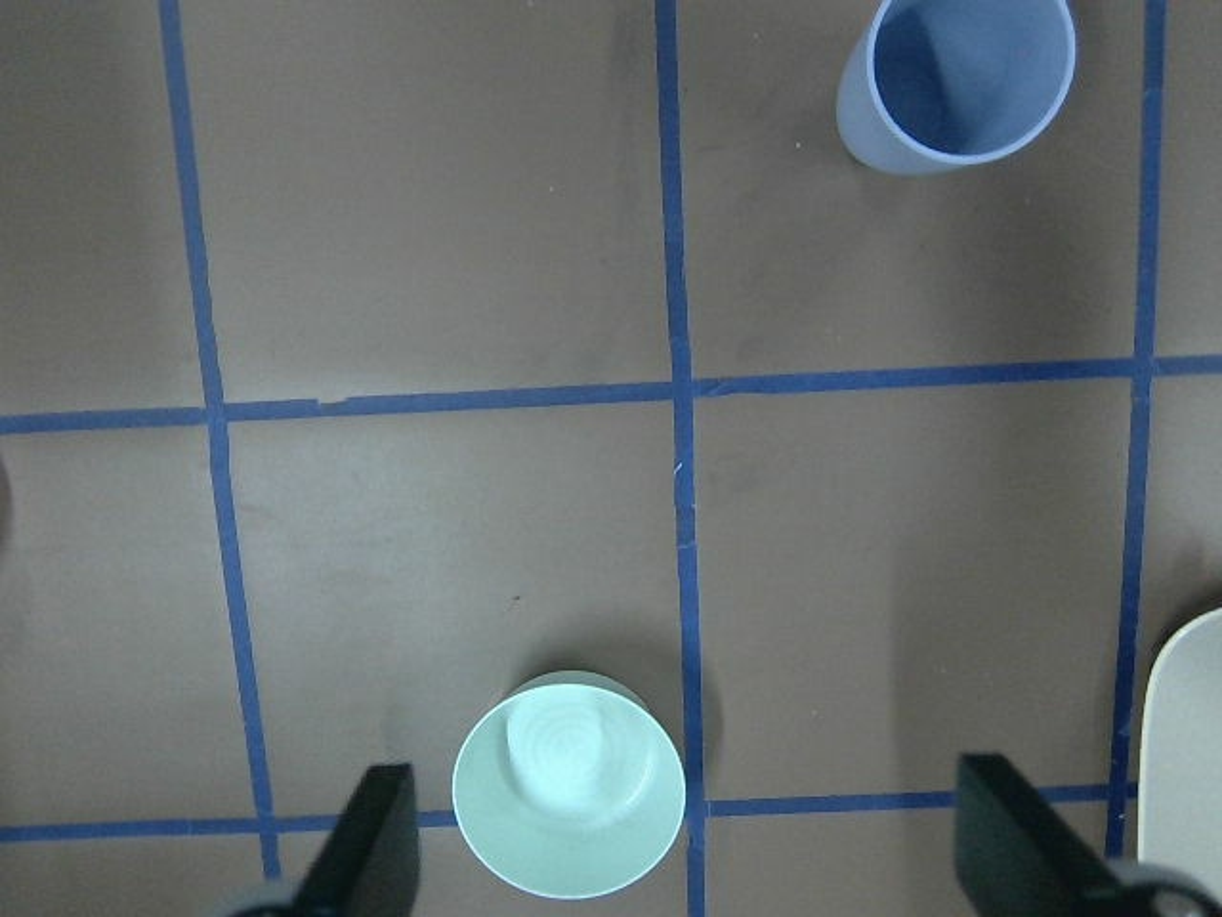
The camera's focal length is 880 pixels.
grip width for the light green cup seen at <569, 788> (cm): 11.4
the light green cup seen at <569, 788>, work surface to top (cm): 4.0
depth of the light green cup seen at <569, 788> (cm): 49.5
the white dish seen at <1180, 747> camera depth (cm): 48.3
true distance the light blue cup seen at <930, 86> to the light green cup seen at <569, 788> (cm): 41.3
